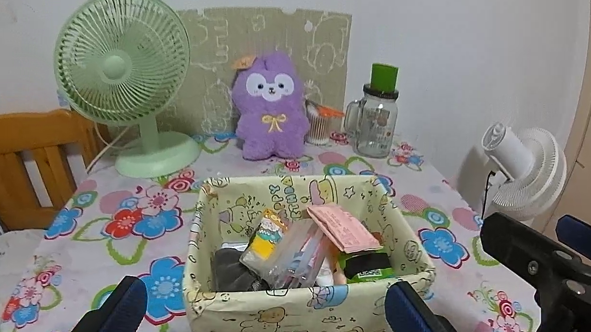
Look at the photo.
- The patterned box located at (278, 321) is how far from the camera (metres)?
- Roughly 0.203 metres.
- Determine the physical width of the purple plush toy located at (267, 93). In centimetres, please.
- Roughly 12.4 centimetres.
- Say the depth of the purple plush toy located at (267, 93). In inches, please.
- Roughly 20.7 inches.
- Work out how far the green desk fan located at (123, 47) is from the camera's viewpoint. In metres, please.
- Roughly 0.337 metres.
